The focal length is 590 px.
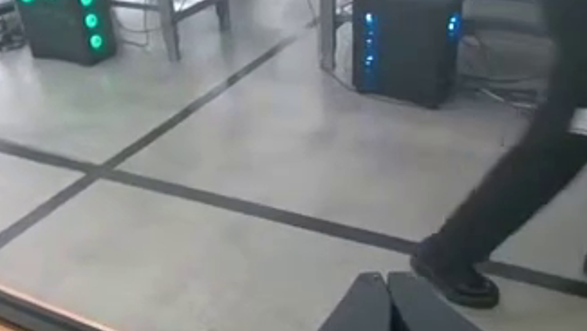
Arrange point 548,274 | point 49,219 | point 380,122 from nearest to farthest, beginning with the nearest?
point 548,274, point 49,219, point 380,122

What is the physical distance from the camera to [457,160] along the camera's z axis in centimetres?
240.6

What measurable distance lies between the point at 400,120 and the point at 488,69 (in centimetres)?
76.1

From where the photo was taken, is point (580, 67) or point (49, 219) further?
point (49, 219)

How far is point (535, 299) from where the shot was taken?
1.68m

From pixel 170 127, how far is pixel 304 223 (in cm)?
99.7

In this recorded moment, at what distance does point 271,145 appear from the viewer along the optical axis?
257.1 cm

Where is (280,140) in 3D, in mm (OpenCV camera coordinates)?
(-50, -108, 2616)

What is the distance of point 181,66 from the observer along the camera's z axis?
11.244ft

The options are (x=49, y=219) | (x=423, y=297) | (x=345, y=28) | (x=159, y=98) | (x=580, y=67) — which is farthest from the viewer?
(x=345, y=28)

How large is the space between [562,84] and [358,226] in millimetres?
922

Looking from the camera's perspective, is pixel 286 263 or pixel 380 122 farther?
pixel 380 122

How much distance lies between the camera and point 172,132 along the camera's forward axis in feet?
8.95

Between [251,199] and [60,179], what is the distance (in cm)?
81.1

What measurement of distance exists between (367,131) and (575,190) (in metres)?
0.92

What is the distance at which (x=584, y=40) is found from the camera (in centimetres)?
121.4

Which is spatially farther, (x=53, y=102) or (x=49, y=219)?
(x=53, y=102)

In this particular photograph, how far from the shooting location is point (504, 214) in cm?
148.9

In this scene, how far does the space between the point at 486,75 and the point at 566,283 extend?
1.64 metres

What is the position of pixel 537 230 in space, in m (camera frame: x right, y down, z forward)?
(0.849, 0.225, 1.964)

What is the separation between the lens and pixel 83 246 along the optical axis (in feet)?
6.63

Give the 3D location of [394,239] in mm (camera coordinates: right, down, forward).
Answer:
(347, 253, 1960)

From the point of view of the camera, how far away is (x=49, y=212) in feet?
7.25
